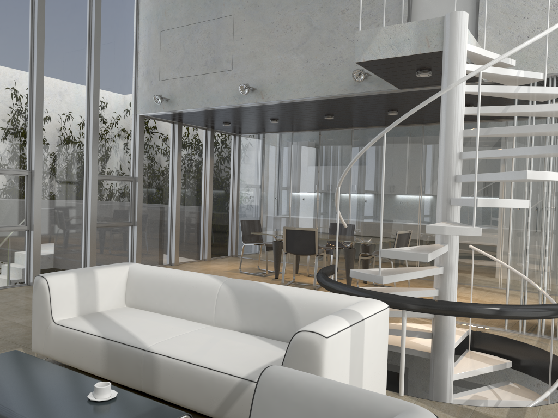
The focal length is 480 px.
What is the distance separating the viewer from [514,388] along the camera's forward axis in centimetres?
462

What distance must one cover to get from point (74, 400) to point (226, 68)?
19.0 feet

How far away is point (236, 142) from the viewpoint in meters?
10.6

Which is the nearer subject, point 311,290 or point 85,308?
point 311,290

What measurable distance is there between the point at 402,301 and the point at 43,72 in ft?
19.6

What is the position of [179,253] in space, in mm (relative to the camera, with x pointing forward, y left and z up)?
(9336, 1921, -858)

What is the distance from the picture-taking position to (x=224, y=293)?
3.65 meters

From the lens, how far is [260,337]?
3369mm

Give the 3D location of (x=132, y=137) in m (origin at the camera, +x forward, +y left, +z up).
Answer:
(8.27, 2.51, 1.23)

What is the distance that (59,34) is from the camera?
23.3ft

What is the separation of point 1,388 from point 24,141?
5212 mm

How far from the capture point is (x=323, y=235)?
8078 mm

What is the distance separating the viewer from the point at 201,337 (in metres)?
3.30

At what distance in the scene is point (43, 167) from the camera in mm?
6973

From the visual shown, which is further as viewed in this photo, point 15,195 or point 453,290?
point 15,195

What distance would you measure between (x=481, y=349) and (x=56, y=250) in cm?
590

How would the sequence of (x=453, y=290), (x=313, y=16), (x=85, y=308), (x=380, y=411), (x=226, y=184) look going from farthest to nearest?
(x=226, y=184) → (x=313, y=16) → (x=453, y=290) → (x=85, y=308) → (x=380, y=411)

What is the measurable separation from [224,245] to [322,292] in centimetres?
729

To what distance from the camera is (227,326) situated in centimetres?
360

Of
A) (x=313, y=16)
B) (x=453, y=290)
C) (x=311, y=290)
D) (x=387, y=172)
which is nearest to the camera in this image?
(x=311, y=290)

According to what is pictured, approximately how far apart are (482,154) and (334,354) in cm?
238

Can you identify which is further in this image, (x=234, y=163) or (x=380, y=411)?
(x=234, y=163)

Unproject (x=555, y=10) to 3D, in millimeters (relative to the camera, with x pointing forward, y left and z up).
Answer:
(4874, -2783, 2009)
